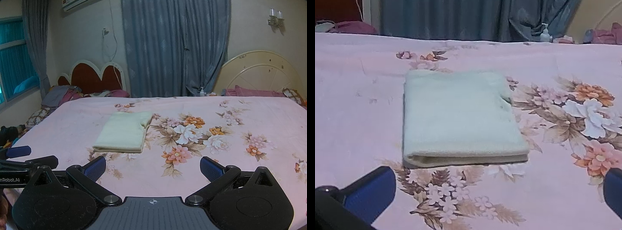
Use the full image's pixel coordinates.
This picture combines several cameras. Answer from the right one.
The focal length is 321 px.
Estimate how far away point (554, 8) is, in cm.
194.3
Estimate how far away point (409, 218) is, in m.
0.35
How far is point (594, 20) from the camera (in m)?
2.03
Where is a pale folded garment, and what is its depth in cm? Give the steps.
Position in the image: (461, 119)
Endpoints: (403, 119), (514, 115)
Apparent size = √((514 − 403)² + (119 − 115)²) = 111 px
Real size ≈ 18.3 cm
Distance = focal length × real size ÷ apparent size = 321 × 18.3 ÷ 111 = 52.9 cm
